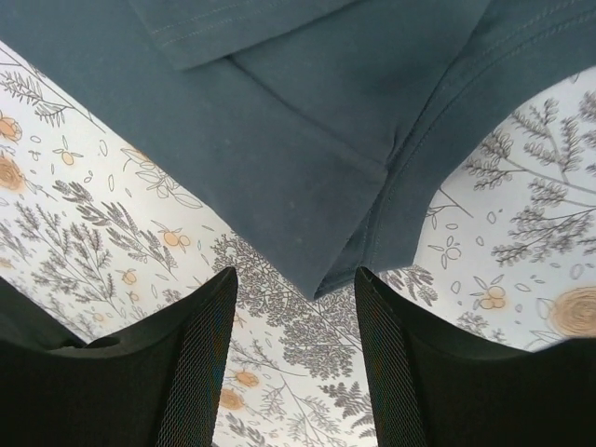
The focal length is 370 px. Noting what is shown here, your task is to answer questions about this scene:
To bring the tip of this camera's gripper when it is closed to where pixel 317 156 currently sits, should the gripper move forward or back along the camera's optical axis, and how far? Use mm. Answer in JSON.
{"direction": "forward", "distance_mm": 57}

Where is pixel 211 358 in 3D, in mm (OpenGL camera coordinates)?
(-25, -38, -106)

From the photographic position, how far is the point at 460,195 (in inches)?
7.73

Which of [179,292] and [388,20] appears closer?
[388,20]

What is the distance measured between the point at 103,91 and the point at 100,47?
0.025 metres

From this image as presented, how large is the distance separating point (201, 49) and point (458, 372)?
19.0 centimetres

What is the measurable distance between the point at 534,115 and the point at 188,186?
196 millimetres

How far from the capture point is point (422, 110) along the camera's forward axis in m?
0.182

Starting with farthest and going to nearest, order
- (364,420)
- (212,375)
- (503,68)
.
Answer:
(364,420) > (503,68) > (212,375)

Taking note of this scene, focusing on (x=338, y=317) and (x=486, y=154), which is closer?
(x=486, y=154)

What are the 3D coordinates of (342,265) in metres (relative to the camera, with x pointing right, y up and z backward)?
(0.027, -0.024, -0.228)

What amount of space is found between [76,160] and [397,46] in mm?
218

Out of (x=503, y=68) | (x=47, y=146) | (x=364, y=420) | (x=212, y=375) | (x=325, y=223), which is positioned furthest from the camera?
(x=364, y=420)

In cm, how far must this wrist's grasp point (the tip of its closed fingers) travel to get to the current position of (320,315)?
11.9

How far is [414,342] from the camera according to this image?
0.250 ft

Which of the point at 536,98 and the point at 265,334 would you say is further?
the point at 265,334

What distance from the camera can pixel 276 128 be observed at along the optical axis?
20.5cm

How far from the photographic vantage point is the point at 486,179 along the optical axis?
0.189m

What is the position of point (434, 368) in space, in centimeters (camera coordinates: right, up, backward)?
(2.3, -2.4, -6.1)

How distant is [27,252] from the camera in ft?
1.010

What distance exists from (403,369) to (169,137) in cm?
19.6

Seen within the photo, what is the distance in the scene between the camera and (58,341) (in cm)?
36.0

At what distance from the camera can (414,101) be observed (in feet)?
0.592

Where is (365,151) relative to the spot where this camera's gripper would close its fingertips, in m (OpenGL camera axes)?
(0.038, 0.061, -0.049)

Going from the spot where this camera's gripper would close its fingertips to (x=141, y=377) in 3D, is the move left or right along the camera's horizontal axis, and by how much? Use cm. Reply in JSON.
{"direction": "left", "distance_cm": 2.5}

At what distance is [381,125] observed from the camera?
0.623 feet

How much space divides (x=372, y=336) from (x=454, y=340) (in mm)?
39
